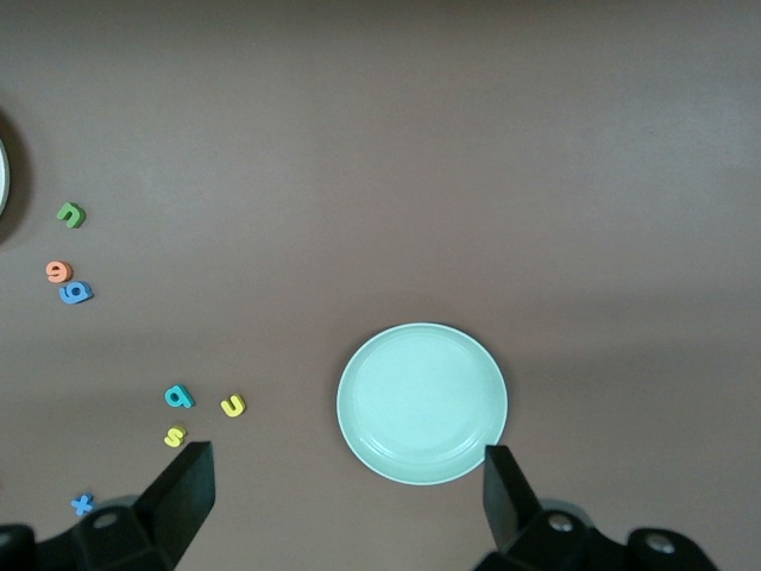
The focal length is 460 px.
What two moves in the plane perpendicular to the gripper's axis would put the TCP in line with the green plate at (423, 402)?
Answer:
right by 63 millimetres and down by 124 millimetres
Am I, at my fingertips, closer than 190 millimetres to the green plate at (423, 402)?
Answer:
no
